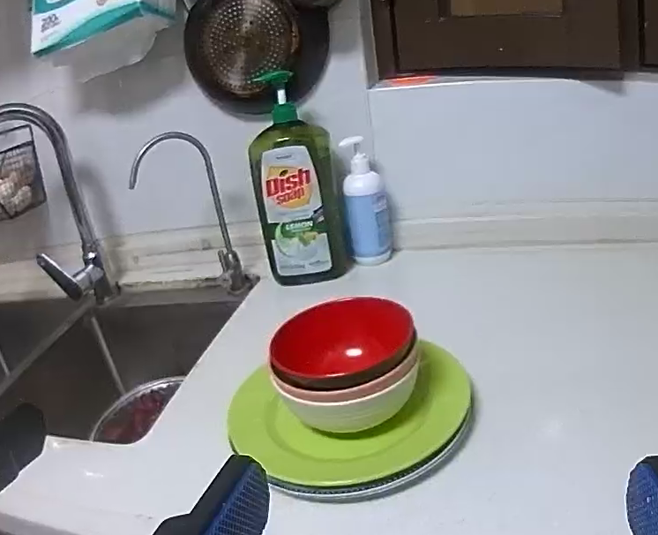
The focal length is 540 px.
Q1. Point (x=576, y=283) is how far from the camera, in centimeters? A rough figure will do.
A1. 63 cm.

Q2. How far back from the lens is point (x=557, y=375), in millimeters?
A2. 475 mm.

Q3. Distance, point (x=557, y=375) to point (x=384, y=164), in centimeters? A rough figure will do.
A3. 43 cm.

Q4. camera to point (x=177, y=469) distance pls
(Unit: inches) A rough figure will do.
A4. 18 in.

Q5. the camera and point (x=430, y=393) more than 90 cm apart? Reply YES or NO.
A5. NO.

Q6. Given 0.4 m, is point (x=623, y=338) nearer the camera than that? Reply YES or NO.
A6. NO.

